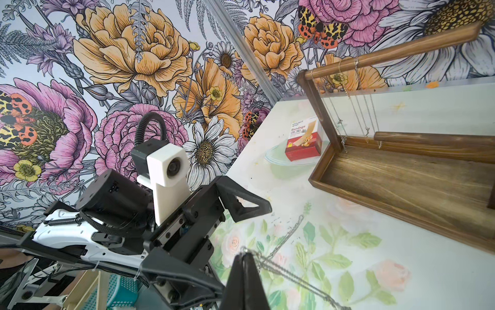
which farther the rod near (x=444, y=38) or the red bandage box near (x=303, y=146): The red bandage box.
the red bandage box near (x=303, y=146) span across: 4.1 inches.
